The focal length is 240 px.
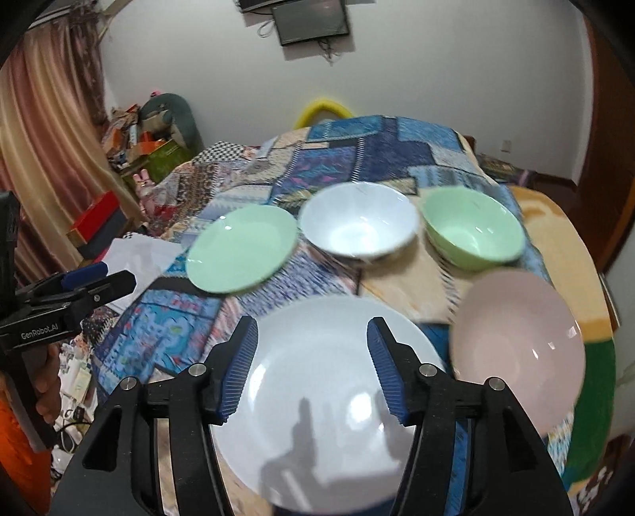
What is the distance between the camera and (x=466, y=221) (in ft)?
0.984

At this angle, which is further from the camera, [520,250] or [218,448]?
[520,250]

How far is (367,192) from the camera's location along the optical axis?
332 mm

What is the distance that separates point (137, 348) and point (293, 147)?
0.721 meters

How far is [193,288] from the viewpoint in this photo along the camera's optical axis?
0.334 meters

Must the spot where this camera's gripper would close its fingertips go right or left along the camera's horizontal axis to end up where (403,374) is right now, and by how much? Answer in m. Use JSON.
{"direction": "right", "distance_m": 0.031}

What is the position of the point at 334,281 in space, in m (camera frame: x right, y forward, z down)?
(0.027, 0.271, 0.019)

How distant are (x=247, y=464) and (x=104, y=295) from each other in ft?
0.552

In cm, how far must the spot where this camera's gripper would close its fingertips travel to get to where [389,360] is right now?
5.4

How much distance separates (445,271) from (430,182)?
10.54 inches

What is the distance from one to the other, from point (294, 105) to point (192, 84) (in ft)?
2.496

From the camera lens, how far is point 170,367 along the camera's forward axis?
0.249 m

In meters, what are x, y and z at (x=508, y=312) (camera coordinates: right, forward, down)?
(0.196, 0.181, 0.048)

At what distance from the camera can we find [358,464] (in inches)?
5.42

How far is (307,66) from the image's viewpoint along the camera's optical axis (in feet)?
3.619

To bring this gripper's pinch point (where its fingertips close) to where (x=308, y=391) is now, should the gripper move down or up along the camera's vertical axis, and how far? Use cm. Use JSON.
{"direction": "down", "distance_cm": 7.5}

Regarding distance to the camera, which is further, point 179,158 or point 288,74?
point 179,158

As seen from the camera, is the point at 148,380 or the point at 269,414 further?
the point at 148,380

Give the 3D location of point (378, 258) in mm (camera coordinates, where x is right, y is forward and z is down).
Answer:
(74, 258, -6)

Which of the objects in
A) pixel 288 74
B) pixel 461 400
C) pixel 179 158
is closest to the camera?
pixel 461 400

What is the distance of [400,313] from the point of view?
0.221m

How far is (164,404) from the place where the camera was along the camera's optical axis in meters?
0.060

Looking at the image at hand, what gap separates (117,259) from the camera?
2.162ft

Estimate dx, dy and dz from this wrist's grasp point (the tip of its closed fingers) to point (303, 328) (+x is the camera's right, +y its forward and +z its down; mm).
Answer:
(-8, 99, 24)

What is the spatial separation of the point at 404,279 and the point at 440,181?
29.8 cm

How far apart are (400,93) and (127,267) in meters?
1.603

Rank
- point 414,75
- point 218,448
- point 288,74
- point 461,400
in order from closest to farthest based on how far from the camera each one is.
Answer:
point 461,400 → point 218,448 → point 414,75 → point 288,74
